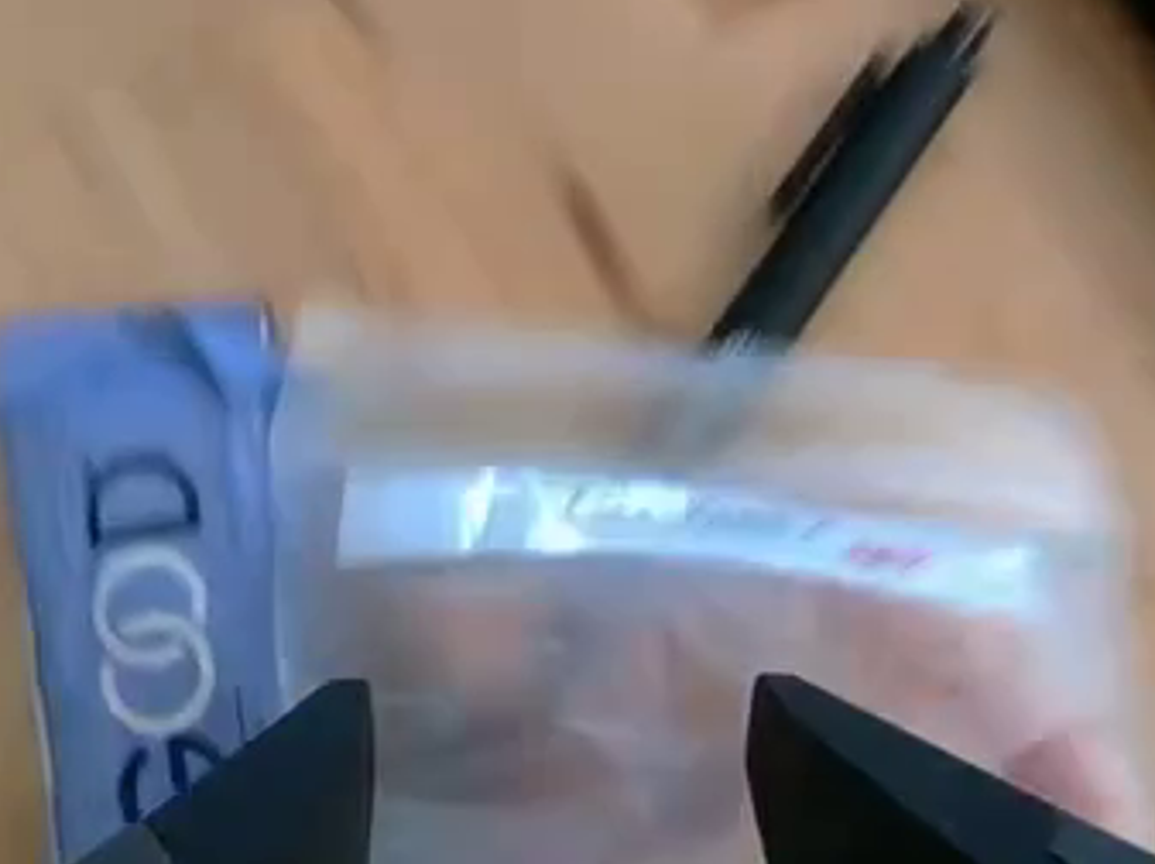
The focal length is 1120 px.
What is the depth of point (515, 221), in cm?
14.9
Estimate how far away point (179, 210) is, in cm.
14.5
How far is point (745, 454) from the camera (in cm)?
14.6
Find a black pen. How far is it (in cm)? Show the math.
Location: (844, 159)
Edge pixels: (810, 147), (889, 202)
Span in pixels = √((889 - 810)² + (202 - 147)²) = 96 px
True span ≈ 1.3 cm
Depth = focal length × true span / span in pixels = 1120 × 1.3 / 96 = 15.2 cm
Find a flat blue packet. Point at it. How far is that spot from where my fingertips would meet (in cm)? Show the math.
Where the fingertips would meet: pixel (574, 728), depth ≈ 10.9 cm
Flat blue packet: pixel (145, 656), depth ≈ 12.7 cm
Ahead = object depth - fingertip depth = 12.7 - 10.9 = 1.8 cm
Right of the fingertips ≈ -4.7 cm
Down from the fingertips ≈ -0.5 cm
Distance = √(ahead² + right² + down²) = √(1.8² + (-4.7)² + (-0.5)²) = 5.1 cm
